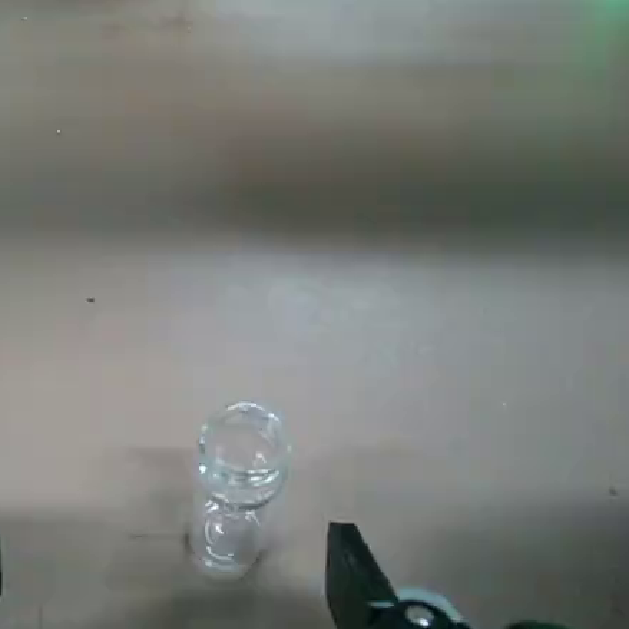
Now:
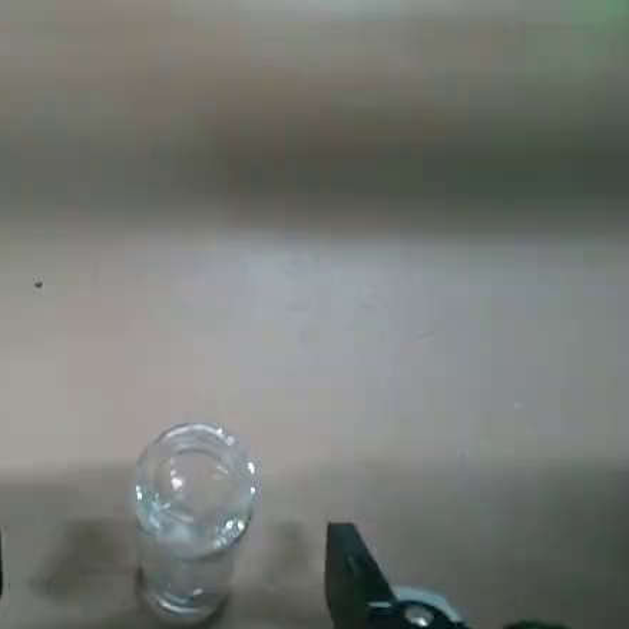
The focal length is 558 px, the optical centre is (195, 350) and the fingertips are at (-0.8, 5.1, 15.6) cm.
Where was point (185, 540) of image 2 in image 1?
[235, 490]
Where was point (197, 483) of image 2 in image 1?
[243, 446]
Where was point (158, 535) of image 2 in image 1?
[213, 485]
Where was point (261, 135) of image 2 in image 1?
[276, 164]
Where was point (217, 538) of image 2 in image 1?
[260, 489]
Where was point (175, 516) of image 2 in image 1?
[228, 468]
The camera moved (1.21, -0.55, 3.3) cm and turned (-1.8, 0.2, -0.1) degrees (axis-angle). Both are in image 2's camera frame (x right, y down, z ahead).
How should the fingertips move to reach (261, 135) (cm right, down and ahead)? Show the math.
Match in image 1: (276, 164)
Lens distortion: small
Without the rotation = (276, 164) rotated by (1.8, -0.2, 0.1) degrees = (275, 145)
Parallax in x = 275 - 261 = 14 px
Pixels from centre = 275 - 195 = 80 px
Depth = (focal length * move right - pixels from centre * move ahead) / parallax = (558 * 1.21 - 80 * 3.3) / 14 = (675.18 - 264) / 14 = 411.18 / 14 = 29.4 cm
Right of the camera = (x - centre x) * depth / focal length = (261 - 195) * 29.4 / 558 = 3.5 cm
Down from the camera = (y - centre y) * depth / focal length = (135 - 350) * 29.4 / 558 = -11.3 cm
Offset = (right, down, depth) - fingertips = (3.5, -11.3, 29.4) - (-0.8, 5.1, 15.6) = (4.3, -16.4, 13.8) cm
Would closing now pinch that exact spot? no
